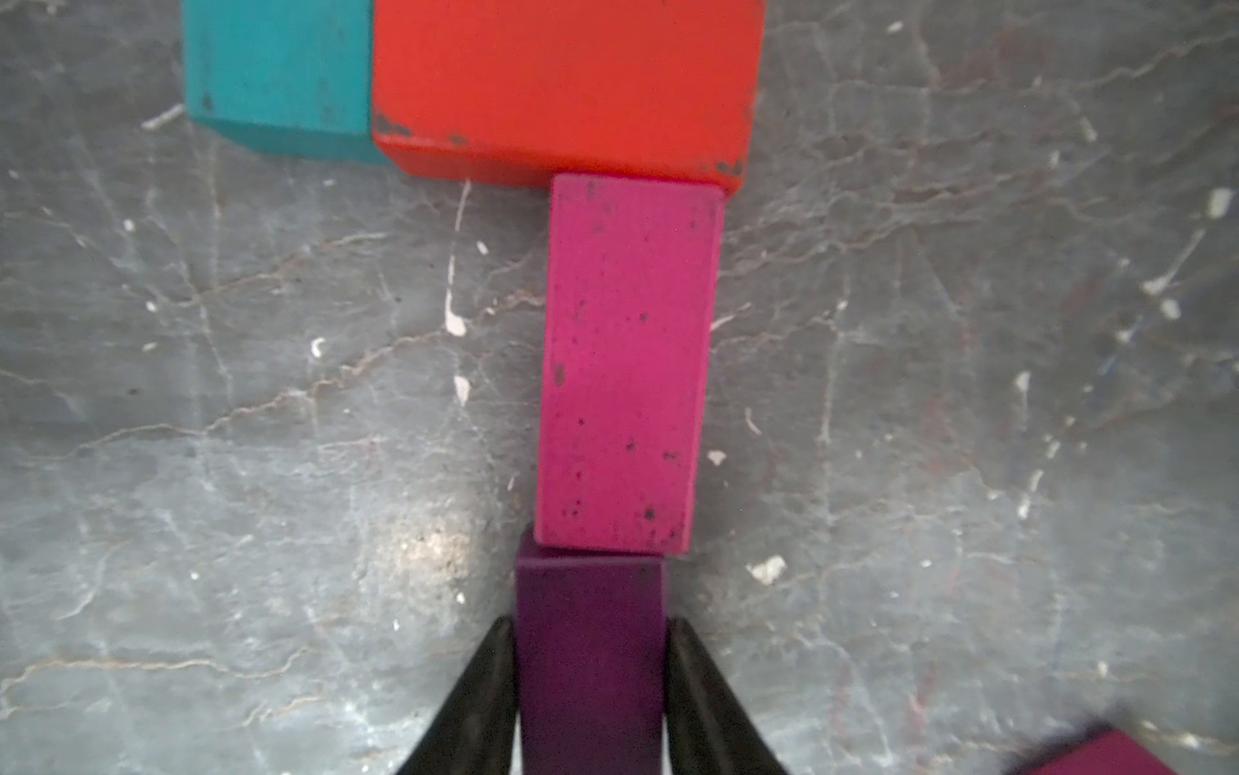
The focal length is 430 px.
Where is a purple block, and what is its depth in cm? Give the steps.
Location: (592, 590)
Opposite edges: (515, 653), (665, 653)
Span in pixels = 665 − 515 = 150 px
Actual span ≈ 2.8 cm
Distance = focal length × actual span ÷ span in pixels = 430 × 2.8 ÷ 150 = 8.0 cm
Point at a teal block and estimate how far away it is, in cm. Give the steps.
Location: (277, 64)
Opposite edges: (184, 82), (371, 82)
Span in pixels = 371 − 184 = 187 px
Actual span ≈ 2.9 cm
Distance = focal length × actual span ÷ span in pixels = 430 × 2.9 ÷ 187 = 6.7 cm
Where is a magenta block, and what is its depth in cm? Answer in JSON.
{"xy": [626, 363], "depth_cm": 7.4}
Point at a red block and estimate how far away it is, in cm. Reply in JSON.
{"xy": [566, 81], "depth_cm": 6.6}
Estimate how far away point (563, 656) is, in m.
0.082
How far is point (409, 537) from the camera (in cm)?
9.4
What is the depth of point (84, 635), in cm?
9.7
